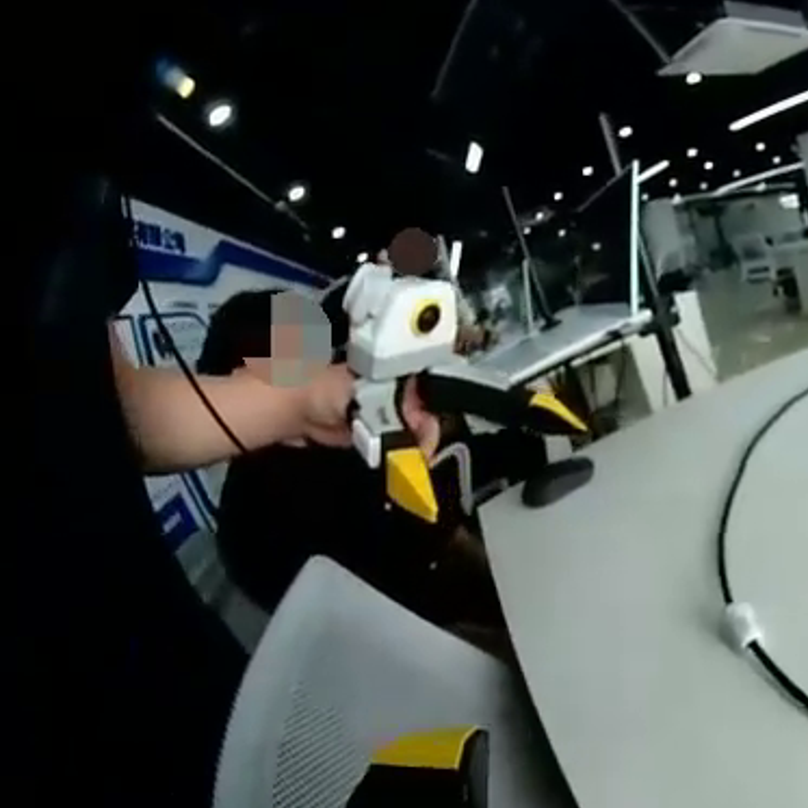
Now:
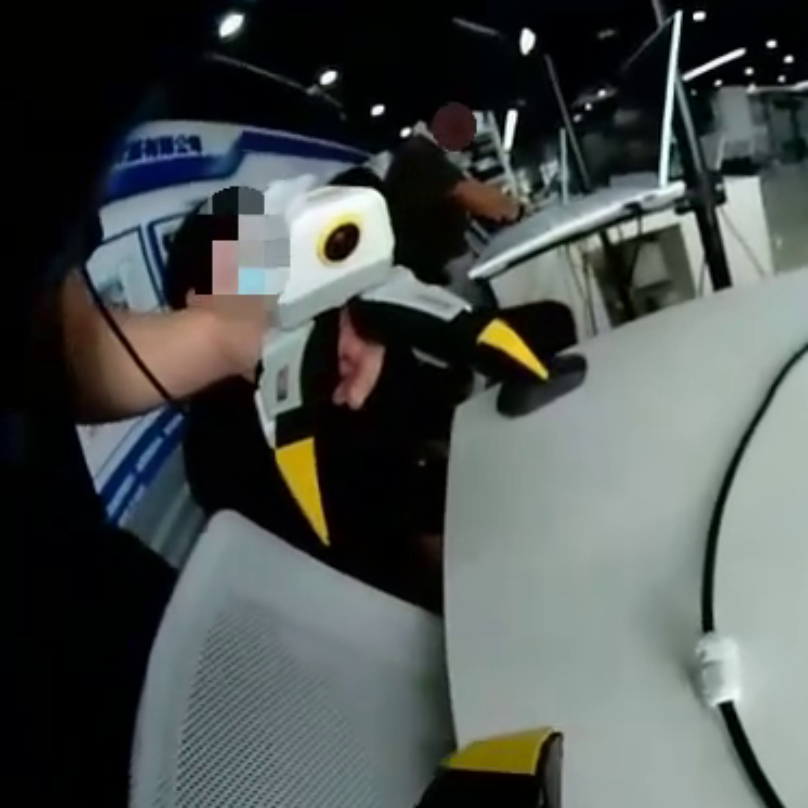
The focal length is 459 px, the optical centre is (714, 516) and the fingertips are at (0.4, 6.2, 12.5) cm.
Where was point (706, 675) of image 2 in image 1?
[735, 630]
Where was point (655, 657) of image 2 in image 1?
[694, 630]
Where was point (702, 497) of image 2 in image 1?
[707, 533]
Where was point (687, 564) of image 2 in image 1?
[705, 572]
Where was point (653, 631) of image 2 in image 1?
[689, 615]
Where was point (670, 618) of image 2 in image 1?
[698, 604]
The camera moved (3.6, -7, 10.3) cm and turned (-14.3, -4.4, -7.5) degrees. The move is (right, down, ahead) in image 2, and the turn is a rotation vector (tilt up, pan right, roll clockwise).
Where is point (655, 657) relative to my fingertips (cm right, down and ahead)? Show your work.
Same point in image 1: (694, 630)
Lens distortion: small
Without the rotation = (694, 630) rotated by (14.3, 4.4, 7.5) degrees = (723, 512)
Shift in y = 512 - 657 = -145 px
Pixels from centre = 512 - 516 = -4 px
Depth = (focal length * move down - pixels from centre * move ahead) / shift = (459 * (-7) - (-4) * 10.3) / (-145) = (-3213 - (-41.2)) / (-145) = -3171.8 / (-145) = 21.9 cm
Right of the camera ≈ -3.0 cm
Down from the camera ≈ 7.0 cm
Offset = (right, down, depth) - fingertips = (-3.0, 7.0, 21.9) - (0.4, 6.2, 12.5) = (-3.4, 0.8, 9.4) cm
Between the fingers? no
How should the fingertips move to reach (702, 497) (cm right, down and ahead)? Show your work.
Same point in image 1: (707, 533)
Lens distortion: small
Without the rotation = (707, 533) rotated by (14.3, 4.4, 7.5) degrees = (748, 418)
Shift in y = 418 - 497 = -79 px
Pixels from centre = 418 - 516 = -98 px
Depth = (focal length * move down - pixels from centre * move ahead) / shift = (459 * (-7) - (-98) * 10.3) / (-79) = (-3213 - (-1009.4)) / (-79) = -2203.6 / (-79) = 27.9 cm
Right of the camera = (x - centre x) * depth / focal length = (702 - 714) * 27.9 / 459 = -0.7 cm
Down from the camera = (y - centre y) * depth / focal length = (497 - 516) * 27.9 / 459 = -1.2 cm
Offset = (right, down, depth) - fingertips = (-0.7, -1.2, 27.9) - (0.4, 6.2, 12.5) = (-1.1, -7.4, 15.4) cm
Between the fingers? no
